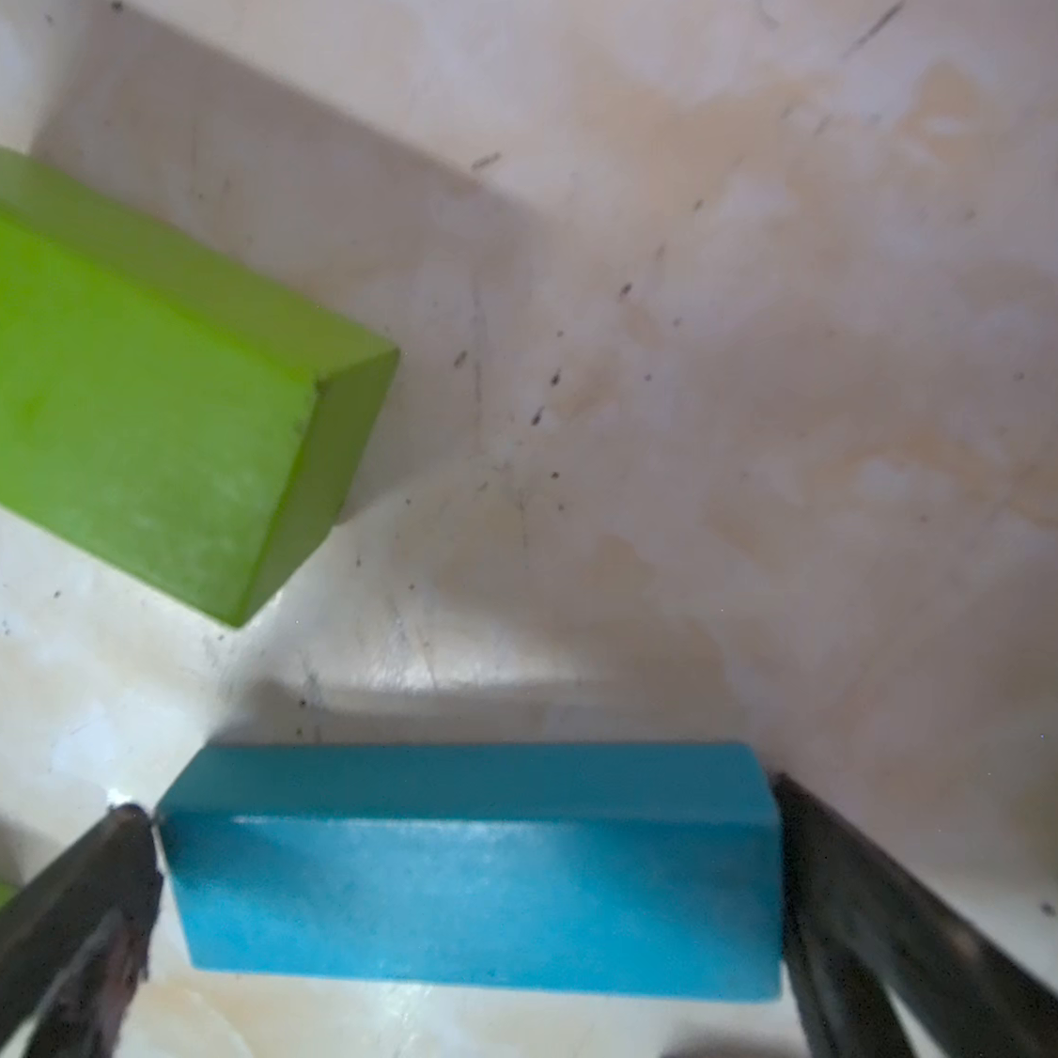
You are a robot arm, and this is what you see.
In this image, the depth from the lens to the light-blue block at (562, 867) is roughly 86 millimeters.
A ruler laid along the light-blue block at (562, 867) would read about 86 millimeters.
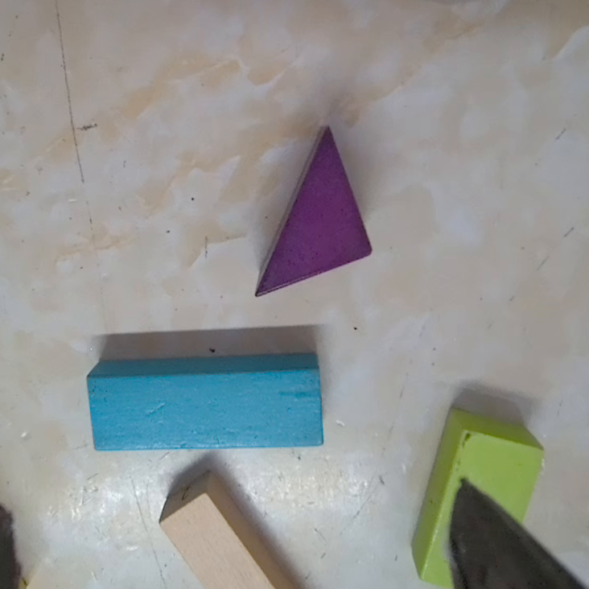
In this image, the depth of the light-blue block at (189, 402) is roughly 207 millimeters.
